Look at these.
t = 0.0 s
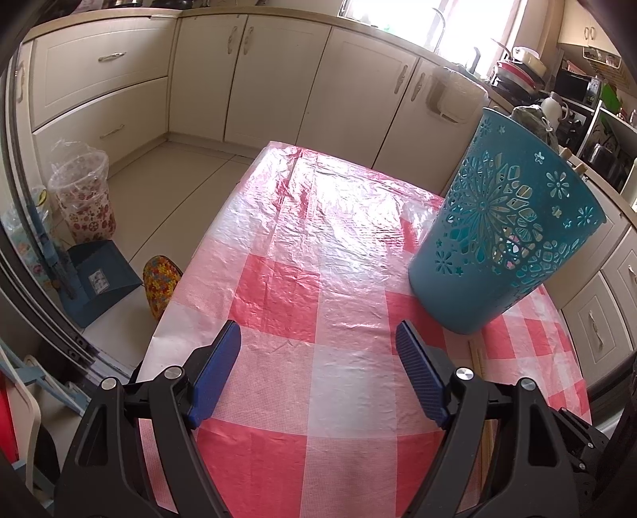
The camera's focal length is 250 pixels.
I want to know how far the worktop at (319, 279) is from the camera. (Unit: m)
0.179 m
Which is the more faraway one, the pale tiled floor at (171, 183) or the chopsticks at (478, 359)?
the pale tiled floor
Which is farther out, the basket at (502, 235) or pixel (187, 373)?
the basket at (502, 235)
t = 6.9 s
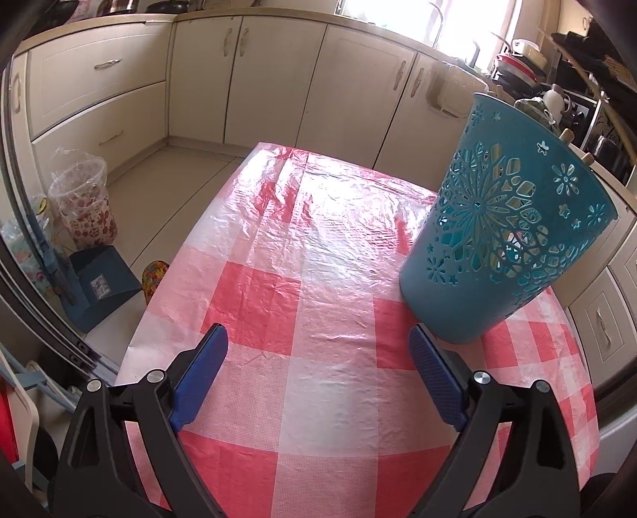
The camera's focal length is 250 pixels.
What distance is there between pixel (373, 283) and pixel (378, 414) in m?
0.101 m
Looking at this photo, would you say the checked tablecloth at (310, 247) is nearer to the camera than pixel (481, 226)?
no
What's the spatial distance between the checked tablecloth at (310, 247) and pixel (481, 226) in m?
0.128 m
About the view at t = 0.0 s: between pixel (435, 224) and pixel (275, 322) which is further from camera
pixel (435, 224)
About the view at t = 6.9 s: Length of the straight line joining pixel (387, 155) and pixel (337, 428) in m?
1.088 m
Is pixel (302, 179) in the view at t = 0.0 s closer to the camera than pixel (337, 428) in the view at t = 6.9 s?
no
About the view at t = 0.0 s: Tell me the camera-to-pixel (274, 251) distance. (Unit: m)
0.183 m
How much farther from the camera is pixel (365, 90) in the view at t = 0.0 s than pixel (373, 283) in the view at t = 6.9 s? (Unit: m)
0.630 m
